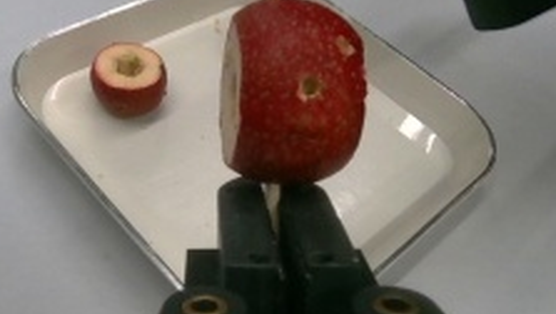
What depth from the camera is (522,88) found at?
0.942 feet

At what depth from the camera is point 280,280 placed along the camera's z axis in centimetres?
7.9

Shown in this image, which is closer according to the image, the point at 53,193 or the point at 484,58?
the point at 53,193

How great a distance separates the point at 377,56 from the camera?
0.836ft

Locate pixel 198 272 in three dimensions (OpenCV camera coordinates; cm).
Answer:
(-1.3, 1.9, 8.5)

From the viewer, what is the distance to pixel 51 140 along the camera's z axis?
176 millimetres

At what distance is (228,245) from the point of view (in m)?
0.083

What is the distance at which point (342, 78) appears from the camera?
0.091 m

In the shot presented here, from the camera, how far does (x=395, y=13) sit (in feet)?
1.008

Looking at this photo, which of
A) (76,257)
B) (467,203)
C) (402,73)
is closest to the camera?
(76,257)

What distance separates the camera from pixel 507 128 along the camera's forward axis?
264 mm

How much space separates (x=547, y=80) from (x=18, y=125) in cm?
25.6

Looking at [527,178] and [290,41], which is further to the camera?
[527,178]

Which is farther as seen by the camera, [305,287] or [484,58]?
[484,58]

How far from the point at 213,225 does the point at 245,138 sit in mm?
99

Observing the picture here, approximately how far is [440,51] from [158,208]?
0.179 metres

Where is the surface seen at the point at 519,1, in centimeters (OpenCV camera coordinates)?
(6.3, -4.1, 15.4)

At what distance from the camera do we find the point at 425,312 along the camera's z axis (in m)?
0.071

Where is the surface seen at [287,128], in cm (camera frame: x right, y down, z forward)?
(0.1, -0.5, 9.0)

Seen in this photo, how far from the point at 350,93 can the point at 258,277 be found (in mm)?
35

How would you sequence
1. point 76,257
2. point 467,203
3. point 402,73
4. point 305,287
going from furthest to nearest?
1. point 402,73
2. point 467,203
3. point 76,257
4. point 305,287

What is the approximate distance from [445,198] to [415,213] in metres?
0.015

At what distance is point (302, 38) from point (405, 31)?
223 mm
